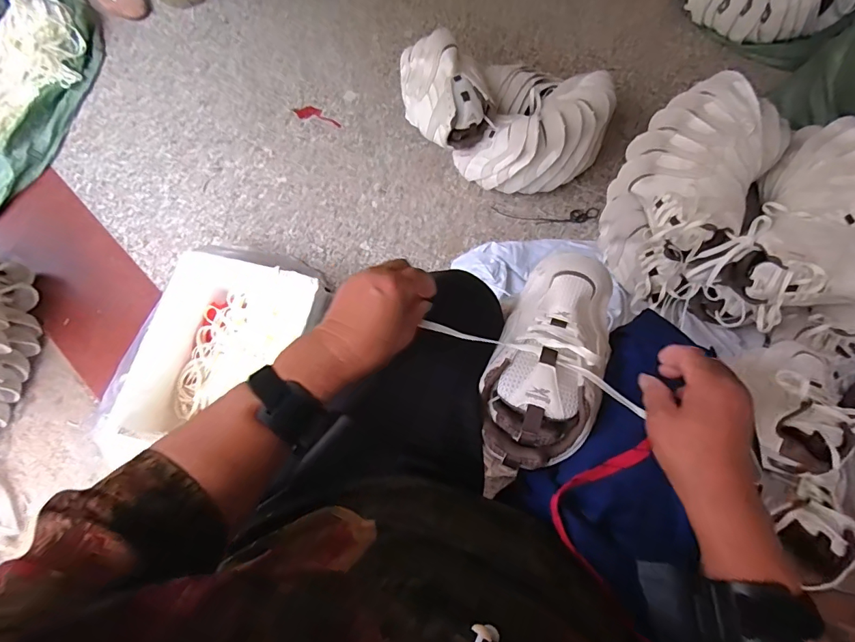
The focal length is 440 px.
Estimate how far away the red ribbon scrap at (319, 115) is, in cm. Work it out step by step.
Edge pixels: (292, 111), (338, 121)
Physical span: about 11.5 cm
Apparent span = sqrt((338 - 292)^2 + (121 - 111)^2) = 47 px
Distance = focal length * physical span / apparent span = 440 * 11.5 / 47 = 107.7 cm
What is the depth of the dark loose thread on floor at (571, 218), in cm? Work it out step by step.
Edge pixels: (493, 210), (600, 211)
Physical span: about 24.2 cm
Apparent span = sqrt((600 - 493)^2 + (211 - 210)^2) = 107 px
Distance = focal length * physical span / apparent span = 440 * 24.2 / 107 = 99.5 cm
